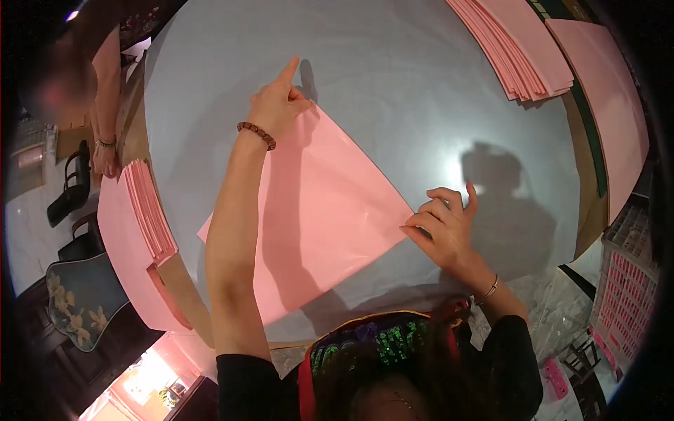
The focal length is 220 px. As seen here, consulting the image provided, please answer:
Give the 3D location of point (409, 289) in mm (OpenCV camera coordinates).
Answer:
(122, 128, 334)

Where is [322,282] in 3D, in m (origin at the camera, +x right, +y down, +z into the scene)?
(-0.025, 0.114, 0.347)

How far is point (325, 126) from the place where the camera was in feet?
0.955

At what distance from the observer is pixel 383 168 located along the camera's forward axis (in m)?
0.294

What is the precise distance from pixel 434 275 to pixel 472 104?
27.5cm

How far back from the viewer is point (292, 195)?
0.328 metres

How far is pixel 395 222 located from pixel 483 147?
0.578 feet

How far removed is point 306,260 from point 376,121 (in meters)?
0.241

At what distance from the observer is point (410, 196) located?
11.63 inches

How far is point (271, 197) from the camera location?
1.109ft

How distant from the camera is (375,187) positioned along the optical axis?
0.303m

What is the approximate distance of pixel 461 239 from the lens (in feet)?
0.836

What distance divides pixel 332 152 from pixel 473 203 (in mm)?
219

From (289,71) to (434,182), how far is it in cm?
25.2

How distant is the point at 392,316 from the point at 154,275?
734mm

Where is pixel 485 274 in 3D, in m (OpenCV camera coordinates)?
(0.219, 0.090, 0.254)

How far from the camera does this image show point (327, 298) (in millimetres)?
369

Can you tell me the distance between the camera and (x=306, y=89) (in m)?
0.286
